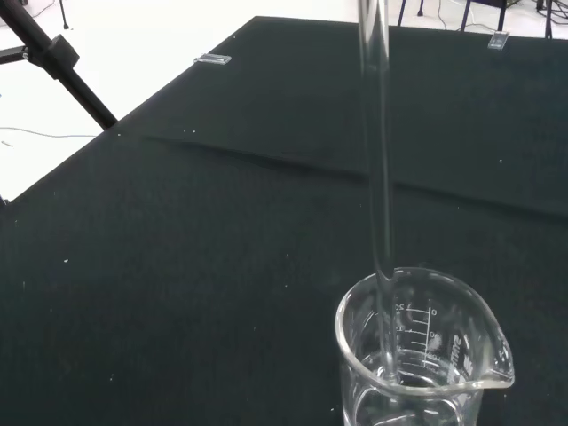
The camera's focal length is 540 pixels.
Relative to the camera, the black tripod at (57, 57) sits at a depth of 57 centimeters.
